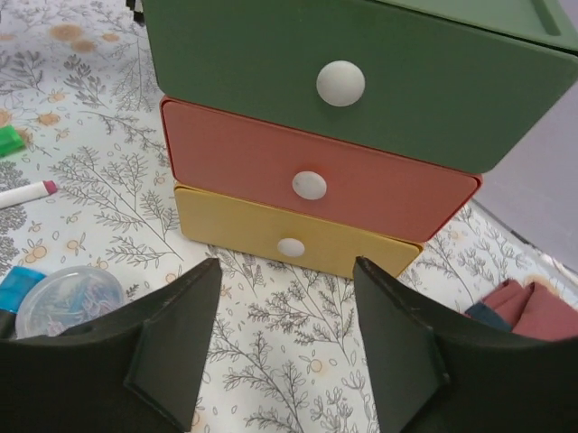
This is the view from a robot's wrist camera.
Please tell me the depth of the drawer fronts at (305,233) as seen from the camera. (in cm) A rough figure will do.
In this image, the depth of the drawer fronts at (305,233) is roughly 27 cm.

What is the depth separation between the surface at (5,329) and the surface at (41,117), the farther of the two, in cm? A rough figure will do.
From the camera, the surface at (41,117) is more distant than the surface at (5,329) by 13 cm.

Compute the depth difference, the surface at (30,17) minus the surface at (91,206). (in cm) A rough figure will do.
The camera's distance to the surface at (30,17) is greater than its distance to the surface at (91,206) by 15 cm.

